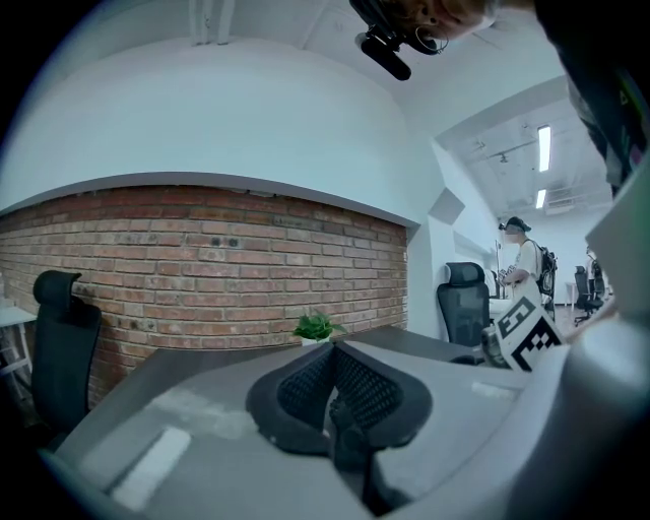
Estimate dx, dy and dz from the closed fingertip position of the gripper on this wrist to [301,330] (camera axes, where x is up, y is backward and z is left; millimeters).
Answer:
(-179, -386, 102)

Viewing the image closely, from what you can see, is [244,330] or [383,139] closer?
[244,330]

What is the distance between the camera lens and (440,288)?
84.8 centimetres

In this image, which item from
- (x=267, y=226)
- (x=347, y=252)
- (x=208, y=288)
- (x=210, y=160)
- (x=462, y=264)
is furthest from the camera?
(x=462, y=264)

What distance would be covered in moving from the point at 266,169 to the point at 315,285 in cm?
53.0

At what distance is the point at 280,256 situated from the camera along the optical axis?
642mm

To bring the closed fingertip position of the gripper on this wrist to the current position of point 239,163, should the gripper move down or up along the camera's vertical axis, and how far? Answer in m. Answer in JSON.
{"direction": "up", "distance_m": 0.419}

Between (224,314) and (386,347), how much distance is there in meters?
0.675

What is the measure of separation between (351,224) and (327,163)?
13.46 inches

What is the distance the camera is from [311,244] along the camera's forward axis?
2.324 feet

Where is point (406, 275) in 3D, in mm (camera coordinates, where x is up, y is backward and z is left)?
(-89, -1005, -548)

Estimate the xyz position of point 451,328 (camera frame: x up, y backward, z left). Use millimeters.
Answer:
(-415, -771, -776)

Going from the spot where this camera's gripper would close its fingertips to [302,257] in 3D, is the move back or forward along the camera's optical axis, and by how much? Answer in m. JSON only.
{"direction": "forward", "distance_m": 0.575}

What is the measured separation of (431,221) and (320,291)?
2.800 feet

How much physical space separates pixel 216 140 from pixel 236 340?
0.794 m

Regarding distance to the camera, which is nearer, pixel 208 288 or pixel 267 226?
pixel 208 288

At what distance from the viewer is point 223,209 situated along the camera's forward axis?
1.789ft

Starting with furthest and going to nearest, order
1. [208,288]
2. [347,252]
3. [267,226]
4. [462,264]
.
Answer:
[462,264] → [347,252] → [267,226] → [208,288]

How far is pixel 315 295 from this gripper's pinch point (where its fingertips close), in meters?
0.600

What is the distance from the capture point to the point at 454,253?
1041 millimetres

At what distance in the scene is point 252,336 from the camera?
0.559 metres

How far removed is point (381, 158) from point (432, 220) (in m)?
0.527

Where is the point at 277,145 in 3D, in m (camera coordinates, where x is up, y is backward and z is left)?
(0.480, -0.520, 0.207)

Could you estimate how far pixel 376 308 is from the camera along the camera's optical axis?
856 millimetres

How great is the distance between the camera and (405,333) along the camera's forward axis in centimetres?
71.8

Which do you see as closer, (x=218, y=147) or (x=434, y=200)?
(x=218, y=147)

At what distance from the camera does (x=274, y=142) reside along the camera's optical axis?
20.24 inches
